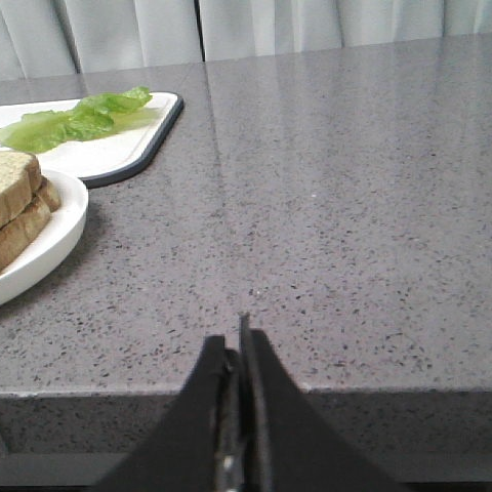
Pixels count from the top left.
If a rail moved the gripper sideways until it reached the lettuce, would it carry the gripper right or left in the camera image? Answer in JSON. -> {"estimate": "left"}
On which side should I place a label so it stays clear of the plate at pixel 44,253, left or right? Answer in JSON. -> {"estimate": "right"}
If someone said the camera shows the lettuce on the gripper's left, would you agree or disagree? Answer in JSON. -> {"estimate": "agree"}
